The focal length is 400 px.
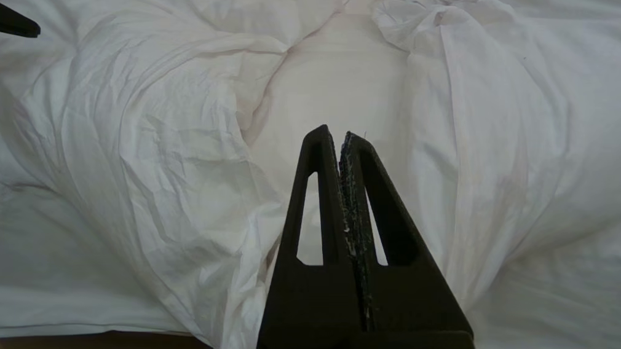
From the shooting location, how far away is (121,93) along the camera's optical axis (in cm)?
36.4

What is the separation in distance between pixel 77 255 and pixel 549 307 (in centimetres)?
55.4

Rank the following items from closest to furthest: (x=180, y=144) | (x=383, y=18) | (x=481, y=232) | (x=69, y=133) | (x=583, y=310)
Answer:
(x=481, y=232), (x=180, y=144), (x=69, y=133), (x=583, y=310), (x=383, y=18)

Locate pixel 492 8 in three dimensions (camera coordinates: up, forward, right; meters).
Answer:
(0.174, 0.410, 0.190)

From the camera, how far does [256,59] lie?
1.531 feet

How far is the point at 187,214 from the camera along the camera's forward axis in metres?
0.323

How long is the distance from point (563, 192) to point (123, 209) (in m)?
0.372

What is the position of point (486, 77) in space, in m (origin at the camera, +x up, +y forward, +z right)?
(0.084, 0.340, 0.152)

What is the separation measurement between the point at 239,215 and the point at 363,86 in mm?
205

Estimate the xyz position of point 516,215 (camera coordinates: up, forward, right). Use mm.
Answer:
(-33, 320, 166)

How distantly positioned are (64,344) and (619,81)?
87.0cm

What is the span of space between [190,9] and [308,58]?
9.16 inches

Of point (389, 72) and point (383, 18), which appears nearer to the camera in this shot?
point (389, 72)

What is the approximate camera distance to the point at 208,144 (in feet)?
1.055

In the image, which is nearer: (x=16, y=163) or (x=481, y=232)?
(x=481, y=232)

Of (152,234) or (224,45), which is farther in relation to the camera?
(224,45)

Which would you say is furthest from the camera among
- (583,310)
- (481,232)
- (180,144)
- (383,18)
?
(383,18)

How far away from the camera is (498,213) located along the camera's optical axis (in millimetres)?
294

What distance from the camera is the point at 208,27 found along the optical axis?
588 mm

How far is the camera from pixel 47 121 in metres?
0.394

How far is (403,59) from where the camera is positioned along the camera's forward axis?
487 millimetres

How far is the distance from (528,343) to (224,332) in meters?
0.359

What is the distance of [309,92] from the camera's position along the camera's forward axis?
1.450ft
